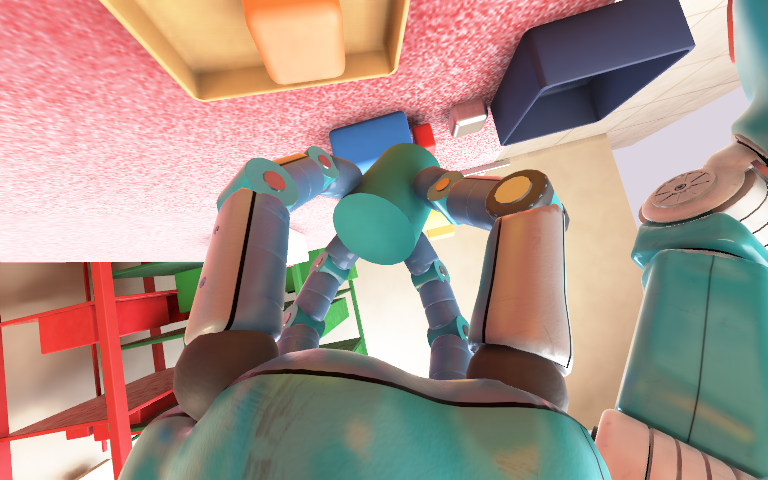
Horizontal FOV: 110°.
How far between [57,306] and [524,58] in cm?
330.1

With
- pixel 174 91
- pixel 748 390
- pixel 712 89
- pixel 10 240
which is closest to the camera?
pixel 748 390

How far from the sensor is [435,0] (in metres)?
0.203

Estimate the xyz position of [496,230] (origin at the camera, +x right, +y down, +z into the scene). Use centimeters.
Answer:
(2.6, -0.2, 6.2)

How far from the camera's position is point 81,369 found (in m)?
2.159

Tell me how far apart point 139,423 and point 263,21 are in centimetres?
252.4

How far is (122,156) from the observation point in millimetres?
305

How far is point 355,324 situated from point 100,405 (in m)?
2.211

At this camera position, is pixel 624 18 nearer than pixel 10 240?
Yes

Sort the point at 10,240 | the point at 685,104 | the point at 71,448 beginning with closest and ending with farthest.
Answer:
the point at 10,240
the point at 71,448
the point at 685,104

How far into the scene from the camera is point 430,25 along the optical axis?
223 millimetres

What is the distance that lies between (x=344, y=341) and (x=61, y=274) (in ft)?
7.723

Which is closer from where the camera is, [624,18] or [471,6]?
[471,6]

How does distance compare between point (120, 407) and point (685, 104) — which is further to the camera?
point (685, 104)

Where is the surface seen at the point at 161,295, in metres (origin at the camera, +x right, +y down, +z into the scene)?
(-1.603, 0.400, 1.970)

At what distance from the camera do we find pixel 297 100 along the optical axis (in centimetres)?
27.7

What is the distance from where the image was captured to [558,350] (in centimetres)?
4.4

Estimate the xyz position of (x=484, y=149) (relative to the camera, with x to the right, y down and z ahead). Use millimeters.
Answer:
(198, -178, 538)

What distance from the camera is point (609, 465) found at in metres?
0.169

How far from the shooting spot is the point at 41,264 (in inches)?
81.58

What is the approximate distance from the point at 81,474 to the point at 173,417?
3.415 metres

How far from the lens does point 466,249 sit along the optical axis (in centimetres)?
331.3

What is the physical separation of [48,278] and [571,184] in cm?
499.8
